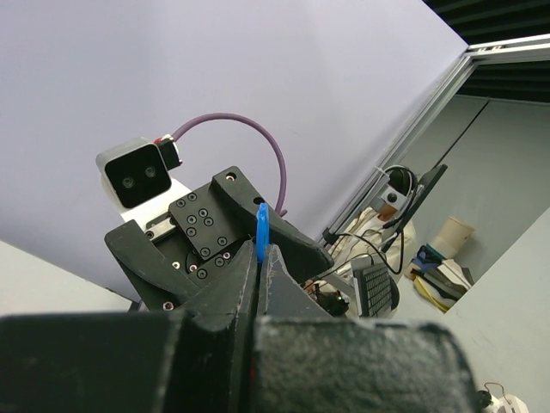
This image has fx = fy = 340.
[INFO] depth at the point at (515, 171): 2.831 meters
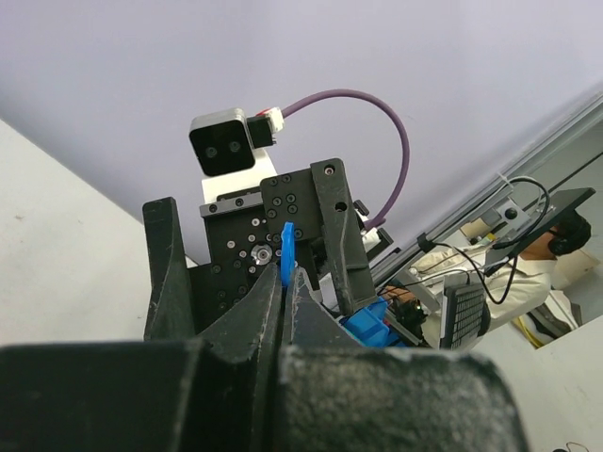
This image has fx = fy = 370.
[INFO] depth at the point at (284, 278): 0.127 meters
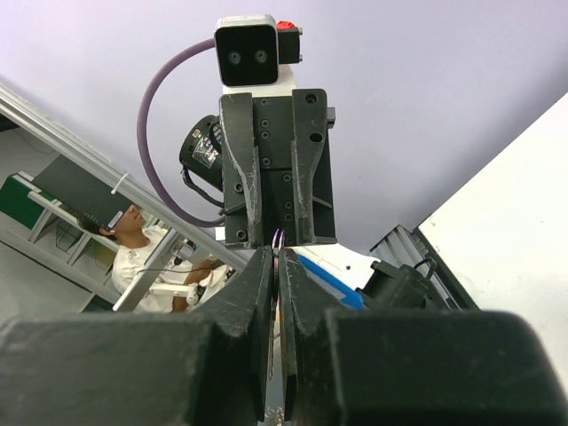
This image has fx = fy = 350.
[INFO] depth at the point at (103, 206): 0.839 meters
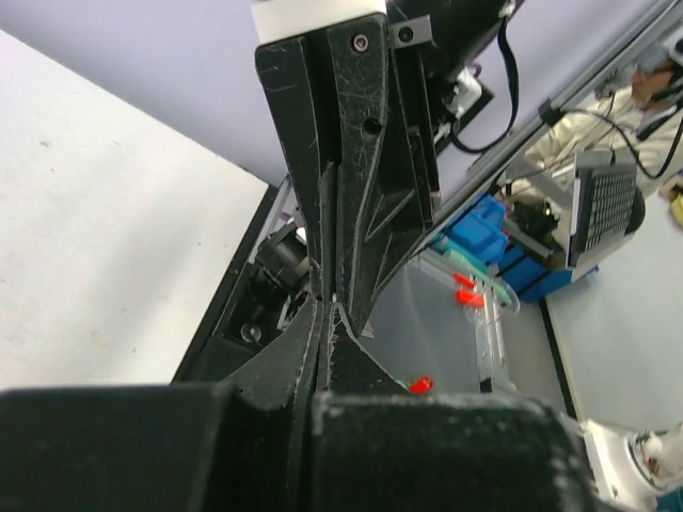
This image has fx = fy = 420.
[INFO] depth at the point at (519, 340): 2.448 meters
